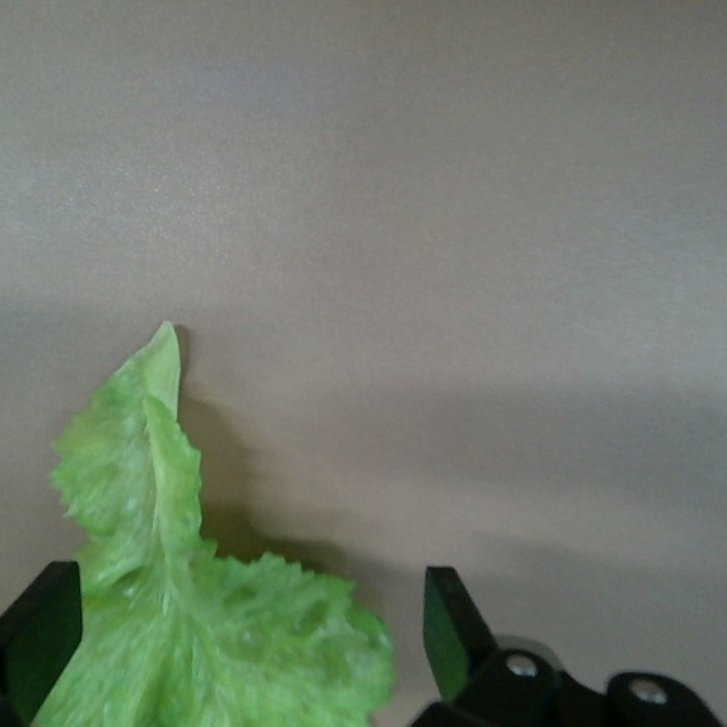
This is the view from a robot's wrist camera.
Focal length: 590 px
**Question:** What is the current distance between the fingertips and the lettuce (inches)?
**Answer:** 2 inches.

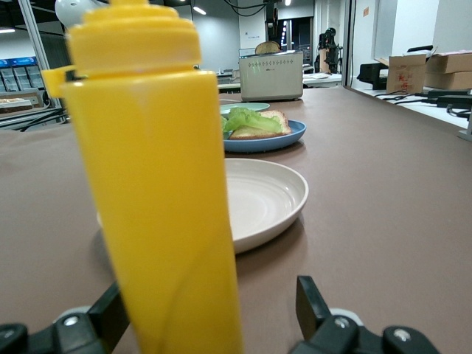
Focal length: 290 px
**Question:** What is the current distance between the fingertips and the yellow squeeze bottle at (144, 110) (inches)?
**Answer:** 5 inches.

